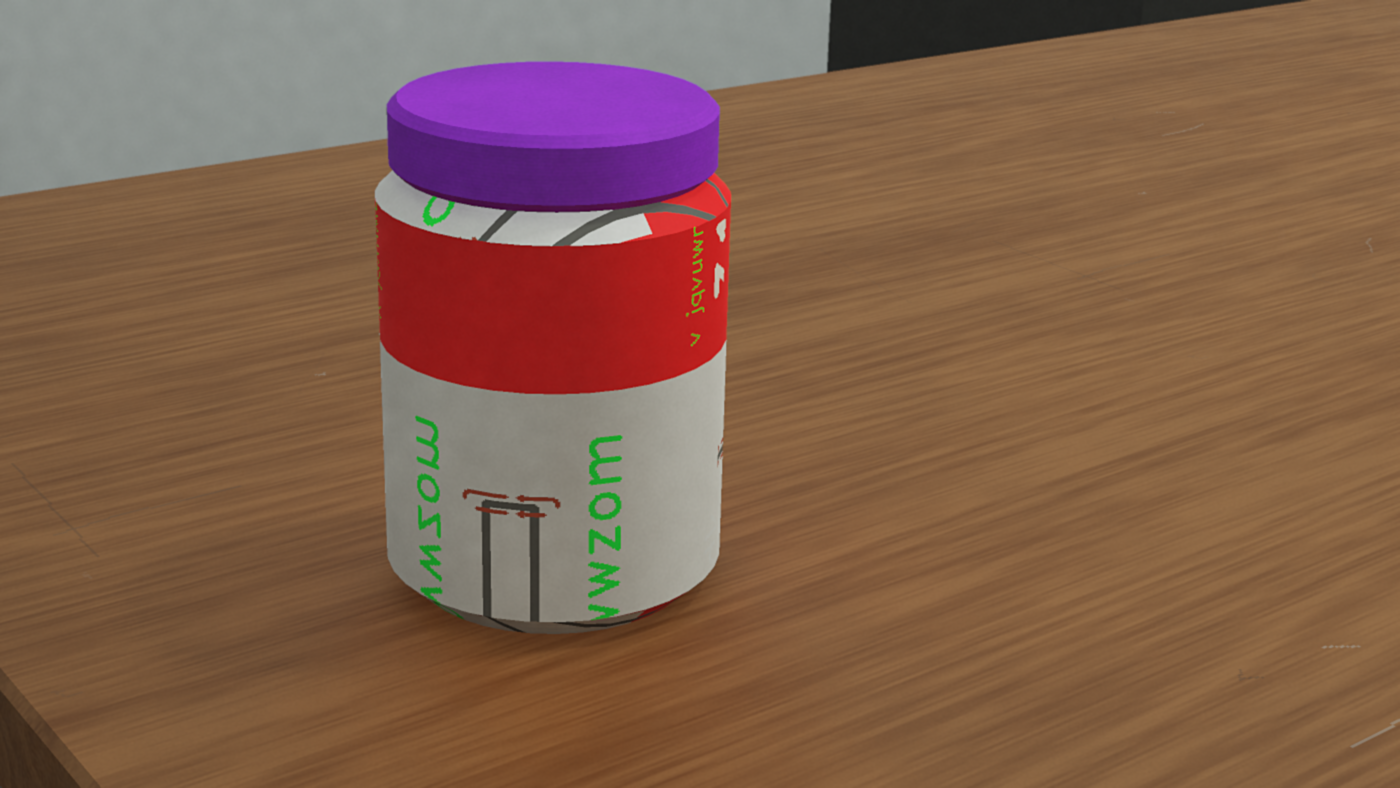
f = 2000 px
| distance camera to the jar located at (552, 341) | 383 mm. |
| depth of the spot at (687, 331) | 397 mm. |
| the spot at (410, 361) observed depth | 398 mm. |
